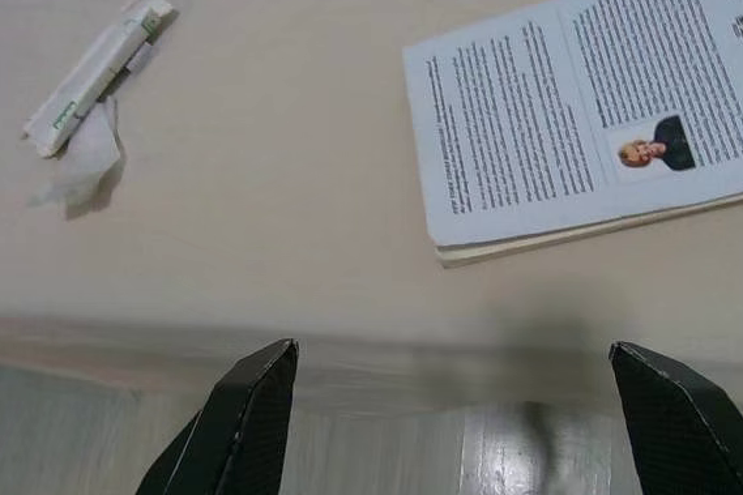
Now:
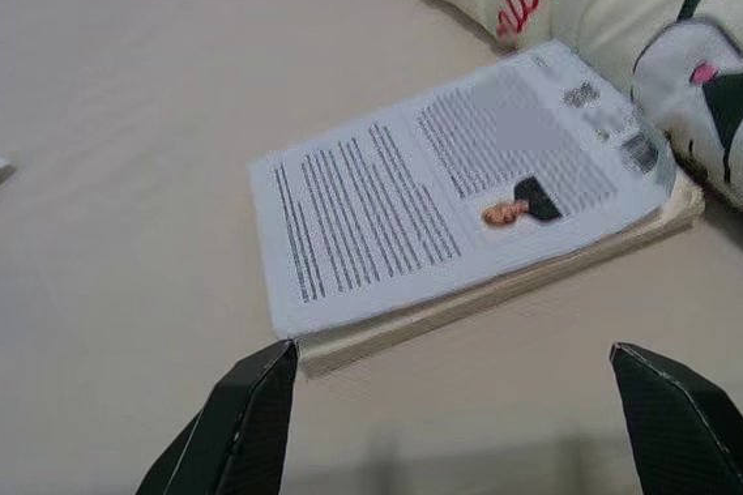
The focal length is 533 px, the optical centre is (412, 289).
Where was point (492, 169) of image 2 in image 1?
[639, 99]
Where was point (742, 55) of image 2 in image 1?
out of view
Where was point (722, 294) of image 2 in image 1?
out of view
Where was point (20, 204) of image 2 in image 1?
[189, 55]
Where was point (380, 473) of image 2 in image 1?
[495, 352]
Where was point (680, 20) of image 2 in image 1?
out of view
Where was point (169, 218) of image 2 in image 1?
[325, 94]
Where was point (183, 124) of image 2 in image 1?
out of view
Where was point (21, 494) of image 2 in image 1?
[229, 316]
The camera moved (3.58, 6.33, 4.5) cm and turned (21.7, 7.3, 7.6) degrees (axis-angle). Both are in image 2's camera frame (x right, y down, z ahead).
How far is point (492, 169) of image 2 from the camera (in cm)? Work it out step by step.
Match in image 1: (639, 99)
Lens distortion: small
Without the rotation = (639, 99) rotated by (-21.7, -7.3, -7.6) degrees = (539, 290)
Parallax in y = 290 - 169 = 121 px
Pixels from centre = 290 - 289 = 1 px
Depth = (focal length * move down - pixels from centre * move ahead) / parallax = (533 * 6.33 - 1 * 4.5) / 121 = (3373.89 - 4.5) / 121 = 3369.39 / 121 = 27.8 cm
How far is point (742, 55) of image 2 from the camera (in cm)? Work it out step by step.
Match in image 1: out of view, so can't triangulate
Estimated depth: about 21.9 cm
